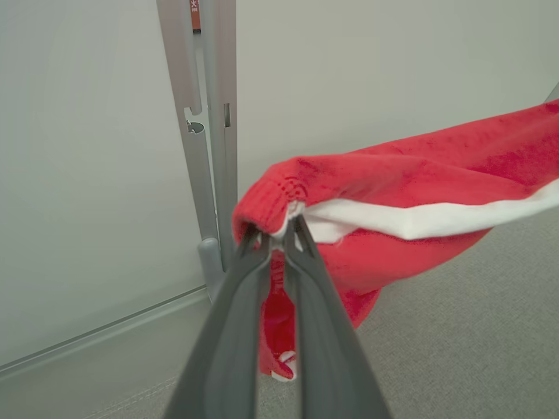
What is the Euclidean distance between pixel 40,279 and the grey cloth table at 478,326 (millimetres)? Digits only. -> 600
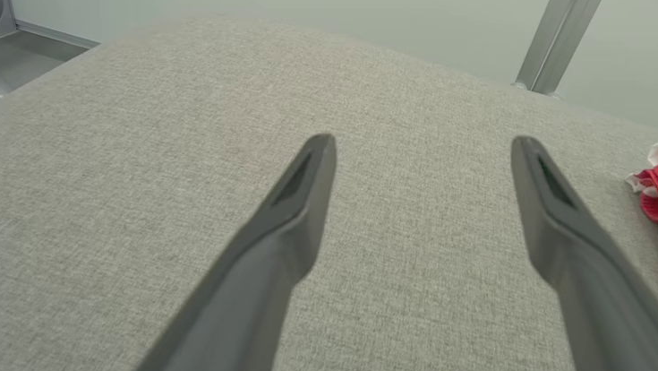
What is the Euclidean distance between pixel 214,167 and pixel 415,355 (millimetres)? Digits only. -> 152
